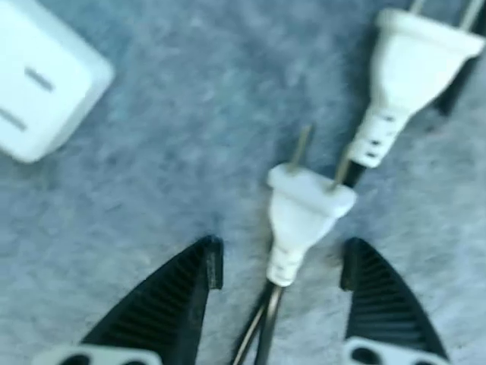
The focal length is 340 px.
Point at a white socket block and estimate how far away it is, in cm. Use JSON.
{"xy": [45, 91], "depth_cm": 7.8}
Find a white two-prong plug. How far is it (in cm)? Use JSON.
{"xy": [307, 206], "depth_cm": 10.1}
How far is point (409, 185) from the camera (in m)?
0.106
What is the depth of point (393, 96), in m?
0.086
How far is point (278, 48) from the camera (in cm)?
9.0
